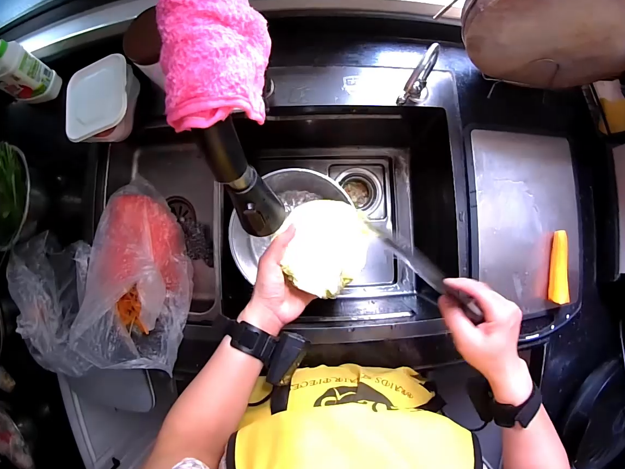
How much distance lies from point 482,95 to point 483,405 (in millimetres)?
501

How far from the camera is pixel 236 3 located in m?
0.162

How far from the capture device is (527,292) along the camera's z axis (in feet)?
1.595

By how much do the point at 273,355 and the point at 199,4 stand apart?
0.364 m

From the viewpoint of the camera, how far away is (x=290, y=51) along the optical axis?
1.670ft

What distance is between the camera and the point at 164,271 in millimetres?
488

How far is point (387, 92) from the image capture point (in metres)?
0.505

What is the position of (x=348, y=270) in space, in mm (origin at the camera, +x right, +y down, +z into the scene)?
(47, 48, 440)

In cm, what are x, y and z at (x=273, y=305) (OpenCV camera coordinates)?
(-4.9, 8.8, 40.8)

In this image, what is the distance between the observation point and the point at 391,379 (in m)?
0.420

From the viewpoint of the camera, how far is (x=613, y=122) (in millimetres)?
426

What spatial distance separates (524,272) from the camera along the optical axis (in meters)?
0.489

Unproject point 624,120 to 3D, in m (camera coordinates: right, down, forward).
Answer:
(0.628, -0.208, 0.421)

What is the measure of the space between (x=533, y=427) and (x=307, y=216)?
0.400 metres

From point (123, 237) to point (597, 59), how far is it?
813mm

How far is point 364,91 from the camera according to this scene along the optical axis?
20.14 inches

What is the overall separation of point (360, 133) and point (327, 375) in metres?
0.582
